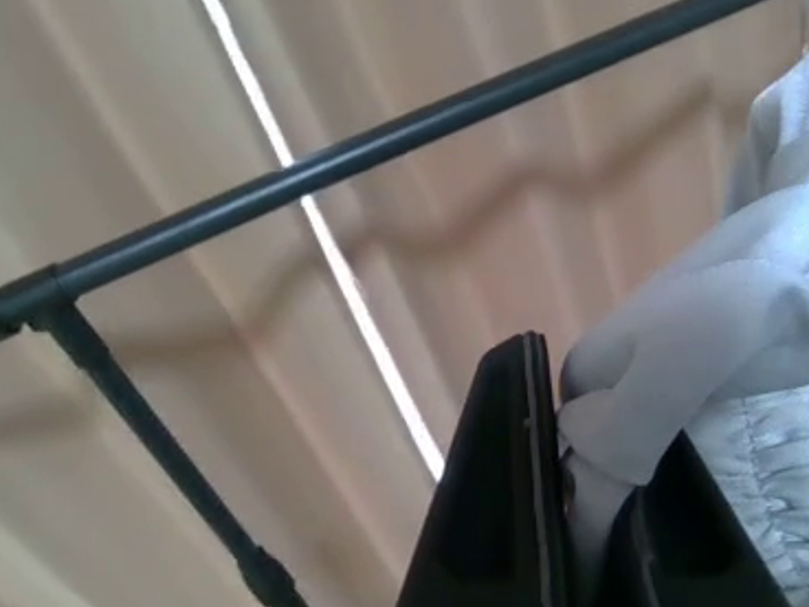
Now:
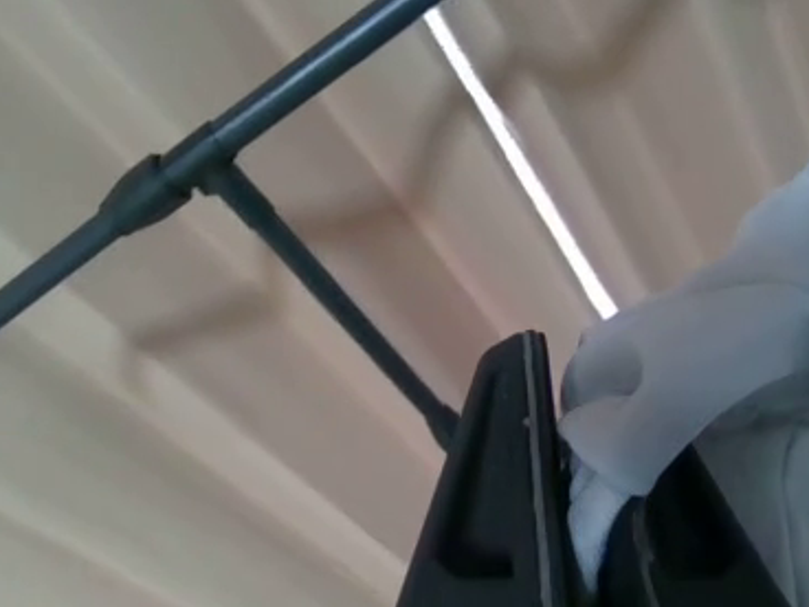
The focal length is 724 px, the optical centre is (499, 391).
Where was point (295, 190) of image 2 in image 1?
[130, 311]
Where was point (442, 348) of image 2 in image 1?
[266, 482]
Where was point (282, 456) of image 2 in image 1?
[68, 575]
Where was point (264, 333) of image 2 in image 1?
[70, 445]
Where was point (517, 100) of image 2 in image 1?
[366, 261]
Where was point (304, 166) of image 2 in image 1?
[144, 289]
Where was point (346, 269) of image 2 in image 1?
[172, 392]
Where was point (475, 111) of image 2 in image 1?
[326, 265]
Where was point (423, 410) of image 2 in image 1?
[235, 551]
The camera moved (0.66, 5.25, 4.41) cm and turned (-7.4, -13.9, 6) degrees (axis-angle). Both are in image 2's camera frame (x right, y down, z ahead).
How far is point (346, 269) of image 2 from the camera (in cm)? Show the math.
In image 1: (172, 392)
Lens distortion: small
Without the rotation = (172, 392) rotated by (7.4, 13.9, -6) degrees = (362, 324)
Shift in y = 324 - 269 = 55 px
Pixels from centre = 324 - 391 = -67 px
Depth = (focal length * move down - pixels from centre * move ahead) / shift = (724 * 5.25 - (-67) * 4.41) / 55 = (3801 - (-295.47)) / 55 = 4096.47 / 55 = 74.5 cm
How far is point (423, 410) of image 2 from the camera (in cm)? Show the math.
In image 1: (235, 551)
Lens distortion: small
Without the rotation = (235, 551) rotated by (7.4, 13.9, -6) degrees = (436, 465)
Shift in y = 465 - 410 = 55 px
Pixels from centre = 465 - 391 = 74 px
Depth = (focal length * move down - pixels from centre * move ahead) / shift = (724 * 5.25 - 74 * 4.41) / 55 = (3801 - 326.34) / 55 = 3474.66 / 55 = 63.2 cm
